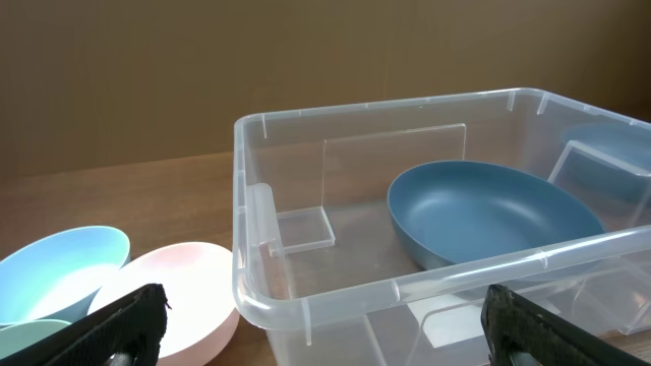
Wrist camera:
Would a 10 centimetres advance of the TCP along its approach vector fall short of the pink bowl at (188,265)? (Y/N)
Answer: Y.
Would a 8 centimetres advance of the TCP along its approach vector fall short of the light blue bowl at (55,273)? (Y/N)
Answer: Y.
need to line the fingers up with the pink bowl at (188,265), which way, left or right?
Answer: Left.
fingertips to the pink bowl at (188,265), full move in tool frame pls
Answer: 13.1 centimetres to the left / 13.5 centimetres down / 17.4 centimetres forward.
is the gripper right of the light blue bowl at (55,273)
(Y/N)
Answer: Y.
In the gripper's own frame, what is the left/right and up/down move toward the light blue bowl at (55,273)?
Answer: 27.5 centimetres to the left / 15.6 centimetres down.
